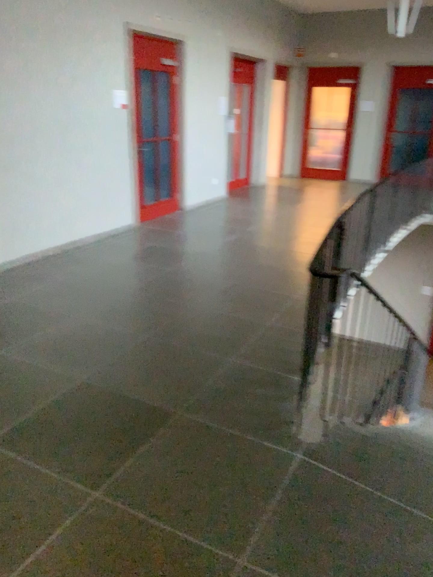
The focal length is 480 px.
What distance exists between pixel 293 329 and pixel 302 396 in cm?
95

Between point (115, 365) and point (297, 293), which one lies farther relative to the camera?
point (297, 293)

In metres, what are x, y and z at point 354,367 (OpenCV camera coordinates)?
(0.88, 0.54, 3.08)

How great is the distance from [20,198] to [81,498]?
3.43 meters

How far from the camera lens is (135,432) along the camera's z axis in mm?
2480

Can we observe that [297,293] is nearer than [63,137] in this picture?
Yes

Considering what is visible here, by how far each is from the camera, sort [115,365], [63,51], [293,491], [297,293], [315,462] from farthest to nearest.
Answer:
[63,51] → [297,293] → [115,365] → [315,462] → [293,491]

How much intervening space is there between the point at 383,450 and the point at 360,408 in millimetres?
435

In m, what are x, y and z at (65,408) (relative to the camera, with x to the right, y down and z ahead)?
(-0.83, 0.69, 2.66)

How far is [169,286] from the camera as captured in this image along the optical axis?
4.44m

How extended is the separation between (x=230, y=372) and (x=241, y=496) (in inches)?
41.2

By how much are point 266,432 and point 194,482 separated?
51 cm

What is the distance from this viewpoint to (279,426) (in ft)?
8.41

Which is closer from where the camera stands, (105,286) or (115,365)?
(115,365)

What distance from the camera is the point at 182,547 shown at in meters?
1.84

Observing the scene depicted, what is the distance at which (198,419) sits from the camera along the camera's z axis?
8.57ft

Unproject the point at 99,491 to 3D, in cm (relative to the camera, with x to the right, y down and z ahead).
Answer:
(-51, 91, 210)

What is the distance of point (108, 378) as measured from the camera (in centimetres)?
296

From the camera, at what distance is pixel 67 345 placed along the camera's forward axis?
132 inches

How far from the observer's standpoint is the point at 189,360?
3.21m

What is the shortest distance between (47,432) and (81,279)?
7.31 ft

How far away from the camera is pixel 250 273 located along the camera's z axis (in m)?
4.83

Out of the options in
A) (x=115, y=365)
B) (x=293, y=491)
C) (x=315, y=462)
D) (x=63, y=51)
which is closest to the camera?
(x=293, y=491)
